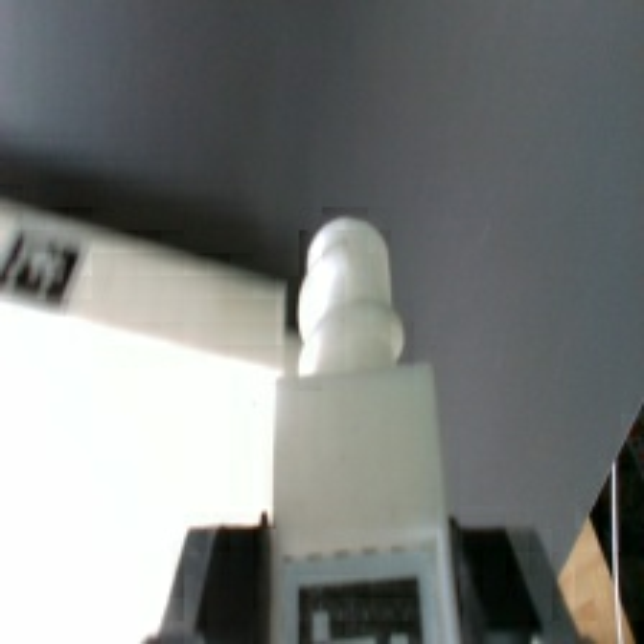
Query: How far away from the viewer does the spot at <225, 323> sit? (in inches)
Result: About 6.9 inches from the camera.
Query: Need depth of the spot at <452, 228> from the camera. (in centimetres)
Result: Depth: 18.6 centimetres.
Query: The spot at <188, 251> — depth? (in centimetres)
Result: Around 18.2 centimetres.
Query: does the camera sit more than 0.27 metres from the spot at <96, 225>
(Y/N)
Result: N.
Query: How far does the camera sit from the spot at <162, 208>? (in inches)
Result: Roughly 6.8 inches from the viewpoint.
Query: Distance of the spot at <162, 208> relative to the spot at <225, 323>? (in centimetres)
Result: It's about 3.4 centimetres.
